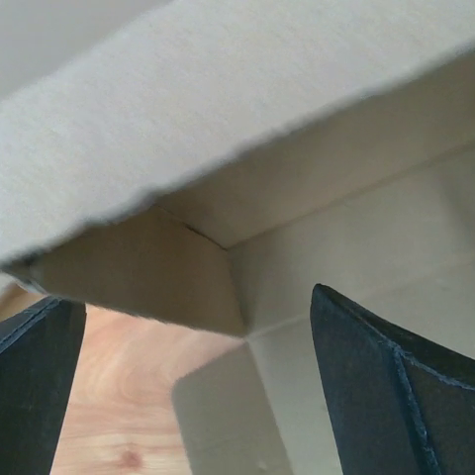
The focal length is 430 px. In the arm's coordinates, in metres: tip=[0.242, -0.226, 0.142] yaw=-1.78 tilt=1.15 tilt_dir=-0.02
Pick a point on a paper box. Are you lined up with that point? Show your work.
Paper box: at (174, 208)
Where the gripper would land if it went straight down: (280, 313)
Offset right in the image ≈ -0.039 m
Offset up in the image ≈ 0.052 m
Image right, in the arm's axes = (cos(yaw), sin(yaw)) = (cos(-1.78), sin(-1.78)) = (-0.208, -0.978)
Image up, in the arm's axes = (-sin(yaw), cos(yaw)) = (0.978, -0.208)
Move = offset right × image right + offset up × image up = -0.039 × (-0.208, -0.978) + 0.052 × (0.978, -0.208) = (0.059, 0.027) m
New position = tip + move = (0.242, -0.226) + (0.059, 0.027) = (0.301, -0.199) m
Distance to move = √(0.059² + 0.027²) = 0.065 m
Lined up (within 0.02 m)? 0.065 ≥ 0.02, so no
